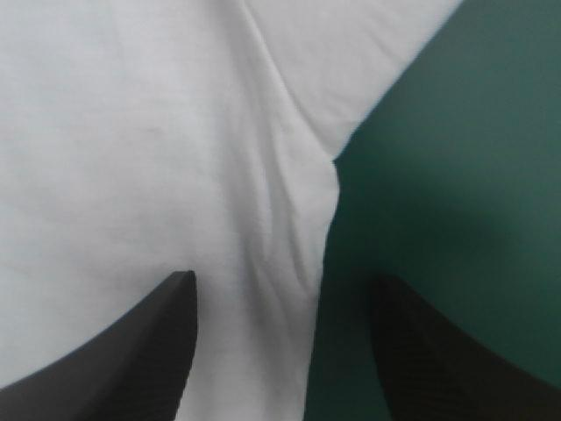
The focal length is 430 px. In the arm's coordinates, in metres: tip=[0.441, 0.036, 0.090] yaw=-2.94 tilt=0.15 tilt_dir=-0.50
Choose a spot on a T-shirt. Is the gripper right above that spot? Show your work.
T-shirt: at (132, 132)
Where the gripper would land: (287, 290)
Offset right in the image ≈ -0.044 m
Offset up in the image ≈ 0.047 m
Image right, in the arm's axes = (cos(yaw), sin(yaw)) = (cos(-2.94), sin(-2.94)) = (-0.980, -0.200)
Image up, in the arm's axes = (-sin(yaw), cos(yaw)) = (0.200, -0.980)
Move = offset right · image right + offset up · image up = -0.044 · (-0.980, -0.200) + 0.047 · (0.200, -0.980) = (0.053, -0.037) m
Goal = tip + move = (0.441, 0.036) + (0.053, -0.037) = (0.494, -0.001) m
Distance to move = √(0.053² + (-0.037)²) = 0.065 m
Lined up (within 0.02 m)? 0.065 ≥ 0.02, so no
